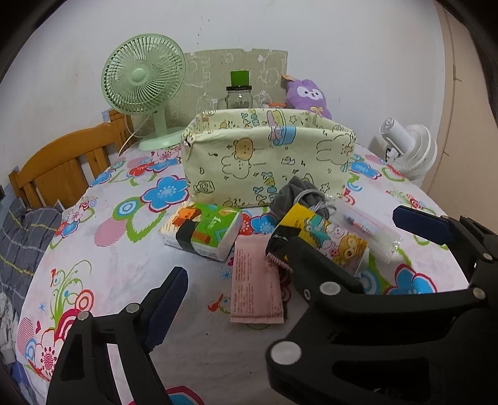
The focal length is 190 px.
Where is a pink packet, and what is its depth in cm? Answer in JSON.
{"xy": [256, 296], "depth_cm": 13.7}
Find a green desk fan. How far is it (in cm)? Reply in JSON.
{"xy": [144, 72], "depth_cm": 27.9}
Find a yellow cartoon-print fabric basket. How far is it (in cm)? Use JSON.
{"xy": [239, 156], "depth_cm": 18.5}
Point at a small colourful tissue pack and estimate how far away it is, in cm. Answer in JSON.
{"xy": [204, 230], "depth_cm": 16.8}
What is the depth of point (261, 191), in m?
0.216
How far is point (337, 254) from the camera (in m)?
0.133
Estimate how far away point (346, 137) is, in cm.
18.3
